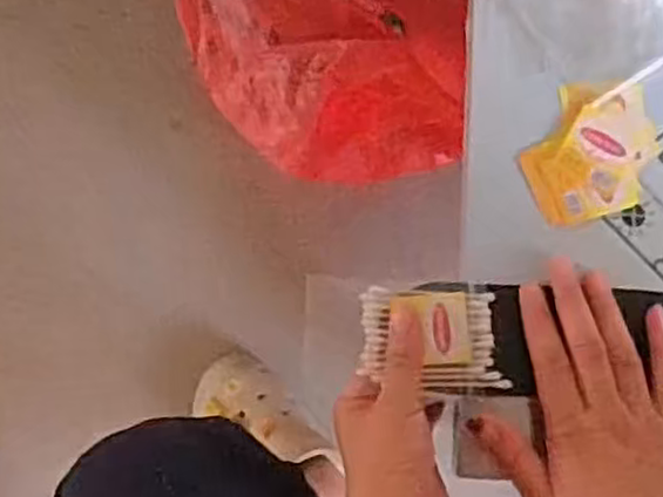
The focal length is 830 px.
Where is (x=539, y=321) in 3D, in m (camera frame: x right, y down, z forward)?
(0.114, 0.040, 0.457)

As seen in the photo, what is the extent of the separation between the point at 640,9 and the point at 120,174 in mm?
666

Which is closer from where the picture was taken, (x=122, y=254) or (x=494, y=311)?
(x=494, y=311)

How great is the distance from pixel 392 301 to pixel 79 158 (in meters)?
0.653

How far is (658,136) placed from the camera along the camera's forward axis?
48.5cm

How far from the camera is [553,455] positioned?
0.428m

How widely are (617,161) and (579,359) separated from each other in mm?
120

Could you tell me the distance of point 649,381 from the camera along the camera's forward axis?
443mm

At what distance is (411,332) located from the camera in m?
0.449

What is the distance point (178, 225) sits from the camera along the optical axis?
0.990 metres

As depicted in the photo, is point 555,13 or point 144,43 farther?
point 144,43

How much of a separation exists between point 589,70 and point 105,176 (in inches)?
25.92

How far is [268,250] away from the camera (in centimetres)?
97.0

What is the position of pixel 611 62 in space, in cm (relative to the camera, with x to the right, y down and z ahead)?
(16.8, -11.1, 49.5)

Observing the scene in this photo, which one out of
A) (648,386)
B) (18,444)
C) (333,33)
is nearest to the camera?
(648,386)

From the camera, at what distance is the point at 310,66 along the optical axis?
0.787 meters

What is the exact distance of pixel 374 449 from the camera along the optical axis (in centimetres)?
42.0

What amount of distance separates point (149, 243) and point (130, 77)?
0.199 metres

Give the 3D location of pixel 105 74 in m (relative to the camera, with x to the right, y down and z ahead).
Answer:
(-0.271, -0.209, 0.996)

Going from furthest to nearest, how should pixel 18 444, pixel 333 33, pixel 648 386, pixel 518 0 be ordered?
pixel 18 444, pixel 333 33, pixel 518 0, pixel 648 386

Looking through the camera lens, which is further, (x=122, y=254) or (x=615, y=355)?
(x=122, y=254)

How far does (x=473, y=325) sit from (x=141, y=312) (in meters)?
0.598

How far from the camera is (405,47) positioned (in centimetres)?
77.6
